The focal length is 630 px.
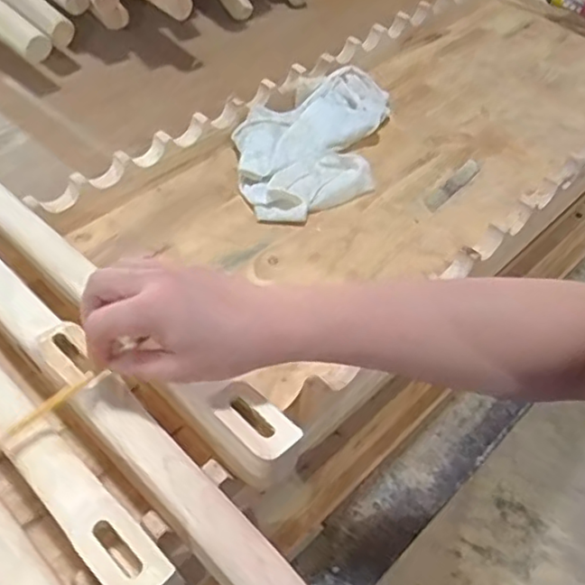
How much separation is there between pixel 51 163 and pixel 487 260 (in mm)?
524

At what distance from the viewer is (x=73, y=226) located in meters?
0.644

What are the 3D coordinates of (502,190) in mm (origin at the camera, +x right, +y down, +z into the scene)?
(235, -113, 686)

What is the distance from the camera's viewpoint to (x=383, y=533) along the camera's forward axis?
0.645 m

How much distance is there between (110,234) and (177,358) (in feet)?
1.020

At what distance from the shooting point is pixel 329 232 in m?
0.652

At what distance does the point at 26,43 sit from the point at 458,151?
0.532 meters

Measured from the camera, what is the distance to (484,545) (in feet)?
4.423

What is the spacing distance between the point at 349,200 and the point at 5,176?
1.335ft

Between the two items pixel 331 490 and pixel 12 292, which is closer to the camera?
pixel 12 292

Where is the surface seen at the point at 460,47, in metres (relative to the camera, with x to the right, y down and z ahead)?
(0.241, -0.349, 0.880)

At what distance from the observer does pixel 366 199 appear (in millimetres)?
677

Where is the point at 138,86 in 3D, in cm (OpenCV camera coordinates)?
(-20.3, -27.5, 86.2)

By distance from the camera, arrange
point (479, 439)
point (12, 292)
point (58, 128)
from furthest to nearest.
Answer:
point (58, 128)
point (479, 439)
point (12, 292)

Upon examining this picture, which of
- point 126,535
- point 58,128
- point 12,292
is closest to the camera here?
point 126,535

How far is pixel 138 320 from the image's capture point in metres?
0.370

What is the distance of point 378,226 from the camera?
0.651 metres

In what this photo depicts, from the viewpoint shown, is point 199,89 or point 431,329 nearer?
point 431,329

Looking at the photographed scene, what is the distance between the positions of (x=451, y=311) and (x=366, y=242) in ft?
0.883

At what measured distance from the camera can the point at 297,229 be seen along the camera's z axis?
659 millimetres

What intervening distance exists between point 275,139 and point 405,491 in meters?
0.412

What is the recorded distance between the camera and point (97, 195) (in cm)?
64.8

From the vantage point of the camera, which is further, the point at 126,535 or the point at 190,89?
the point at 190,89
